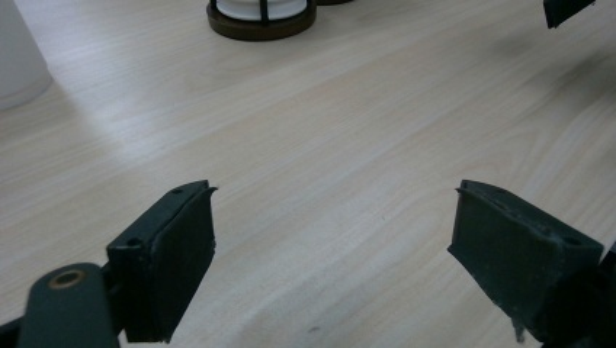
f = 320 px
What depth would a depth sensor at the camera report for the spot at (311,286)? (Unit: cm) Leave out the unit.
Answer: 13.1
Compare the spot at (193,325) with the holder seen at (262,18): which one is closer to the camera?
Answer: spot at (193,325)
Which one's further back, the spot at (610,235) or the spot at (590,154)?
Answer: spot at (590,154)
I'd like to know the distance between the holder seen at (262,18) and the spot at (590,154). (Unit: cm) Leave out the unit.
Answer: 25.3
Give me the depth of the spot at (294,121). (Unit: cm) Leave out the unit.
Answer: 20.4
